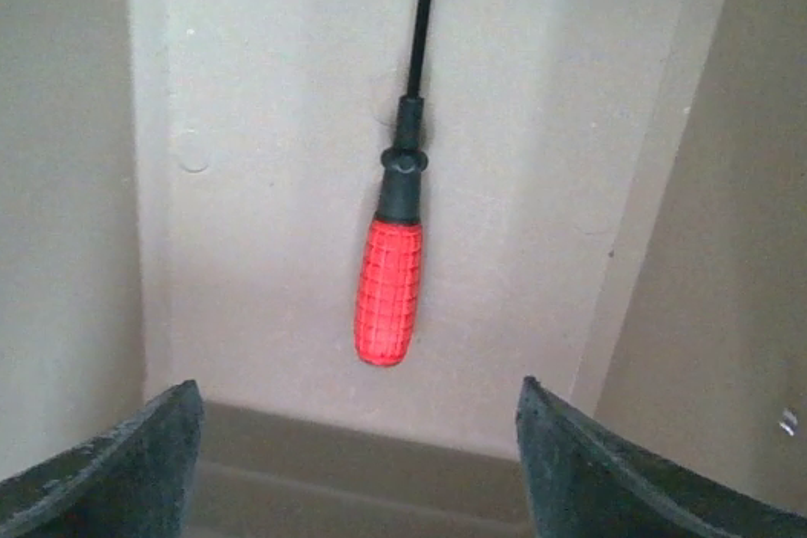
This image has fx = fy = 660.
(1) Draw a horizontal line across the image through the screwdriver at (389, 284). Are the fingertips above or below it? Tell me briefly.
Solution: The fingertips appear below the screwdriver at (389, 284) in the image.
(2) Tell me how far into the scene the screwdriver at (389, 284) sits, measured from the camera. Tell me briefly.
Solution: Around 0.239 metres.
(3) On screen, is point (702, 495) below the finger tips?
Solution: Yes.
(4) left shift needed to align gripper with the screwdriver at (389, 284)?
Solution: No
